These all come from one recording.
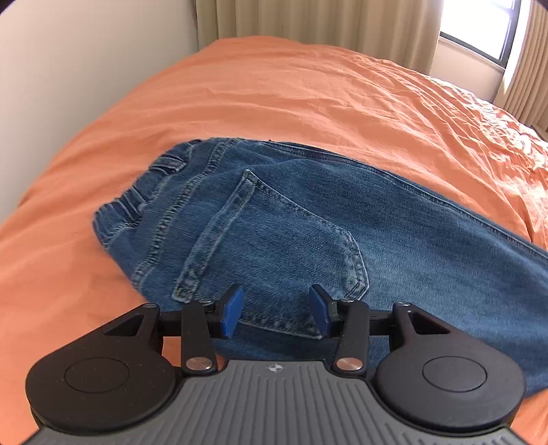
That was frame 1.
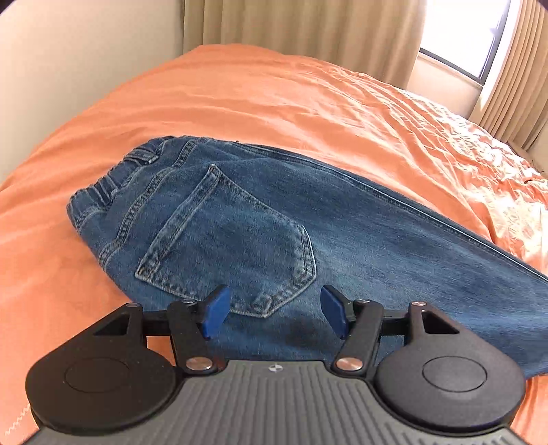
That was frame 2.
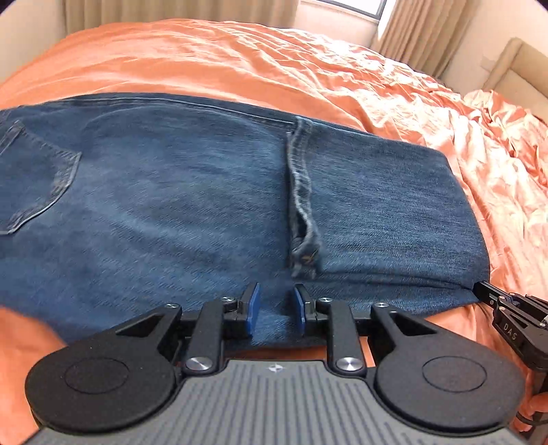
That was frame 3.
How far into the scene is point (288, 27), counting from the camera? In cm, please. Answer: Looks like 113.5 centimetres.
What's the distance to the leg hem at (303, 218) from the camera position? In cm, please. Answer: About 18.7 centimetres.
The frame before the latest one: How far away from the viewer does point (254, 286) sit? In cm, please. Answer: Roughly 21.9 centimetres.
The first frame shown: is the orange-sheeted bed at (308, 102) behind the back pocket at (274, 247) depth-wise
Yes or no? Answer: yes
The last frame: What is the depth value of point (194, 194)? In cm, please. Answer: I'd estimate 18.6 centimetres.
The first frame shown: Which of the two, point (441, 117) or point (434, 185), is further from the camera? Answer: Point (441, 117).
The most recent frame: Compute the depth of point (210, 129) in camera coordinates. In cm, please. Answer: Close to 24.3 centimetres.
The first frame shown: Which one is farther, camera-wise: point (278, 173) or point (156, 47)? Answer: It's point (156, 47).
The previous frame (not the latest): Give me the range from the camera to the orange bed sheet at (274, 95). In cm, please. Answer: Its depth is about 50.3 centimetres.
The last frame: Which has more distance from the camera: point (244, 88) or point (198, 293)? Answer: I'd go with point (244, 88).
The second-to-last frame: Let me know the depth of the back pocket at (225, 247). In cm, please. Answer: Looks like 23.4 centimetres.
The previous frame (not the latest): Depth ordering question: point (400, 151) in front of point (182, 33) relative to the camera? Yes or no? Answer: yes
